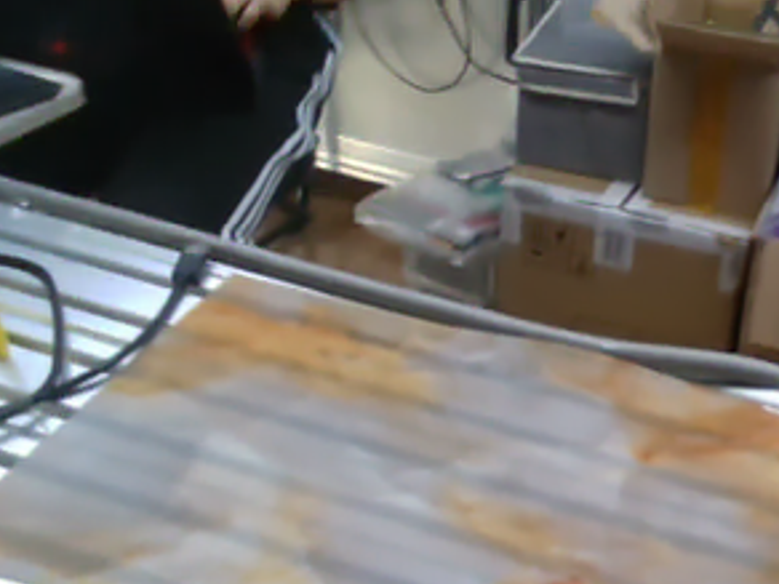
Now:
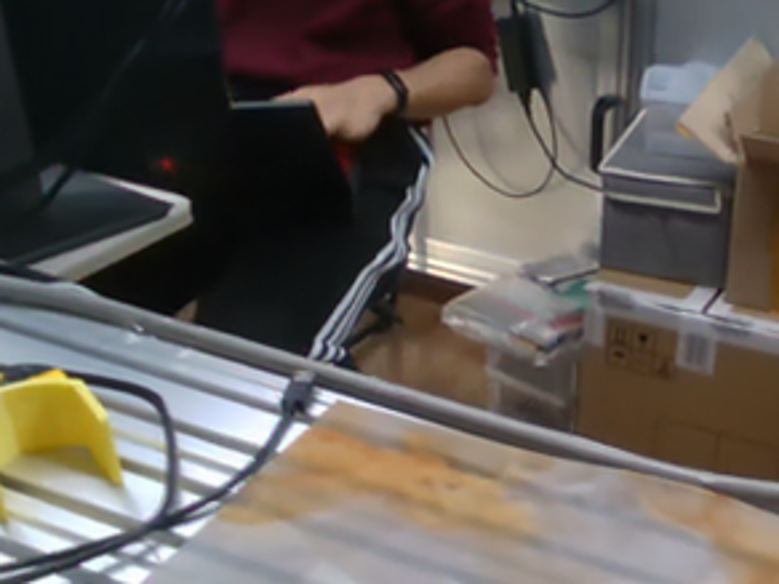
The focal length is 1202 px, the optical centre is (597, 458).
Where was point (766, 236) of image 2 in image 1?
[684, 128]
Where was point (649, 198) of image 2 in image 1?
[566, 90]
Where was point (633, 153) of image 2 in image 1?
[549, 42]
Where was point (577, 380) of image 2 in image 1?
[495, 279]
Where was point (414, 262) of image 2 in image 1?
[326, 161]
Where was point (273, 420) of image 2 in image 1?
[165, 293]
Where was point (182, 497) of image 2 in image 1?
[70, 369]
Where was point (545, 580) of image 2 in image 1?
[445, 443]
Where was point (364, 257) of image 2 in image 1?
[269, 146]
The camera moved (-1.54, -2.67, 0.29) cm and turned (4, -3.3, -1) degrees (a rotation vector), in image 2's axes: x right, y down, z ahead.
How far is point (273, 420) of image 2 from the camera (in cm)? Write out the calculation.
Same point in image 1: (165, 293)
Lens distortion: small
With the camera's turn undone = (165, 293) rotated by (-4, 3.3, 1) degrees = (247, 373)
Disparity in y = 373 - 420 = -47 px
Pixels from centre = 373 - 458 = -85 px
Depth = (focal length · move down - pixels from centre · move ahead) / disparity = (1202 · (-2.67) - (-85) · 0.29) / (-47) = (-3209.34 - (-24.65)) / (-47) = -3184.69 / (-47) = 67.8 cm
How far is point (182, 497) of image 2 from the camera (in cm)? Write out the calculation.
Same point in image 1: (70, 369)
Lens distortion: small
With the camera's turn undone = (70, 369) rotated by (-4, 3.3, 1) degrees = (153, 446)
Disparity in y = 446 - 497 = -51 px
Pixels from centre = 446 - 458 = -12 px
Depth = (focal length · move down - pixels from centre · move ahead) / disparity = (1202 · (-2.67) - (-12) · 0.29) / (-51) = (-3209.34 - (-3.48)) / (-51) = -3205.86 / (-51) = 62.9 cm
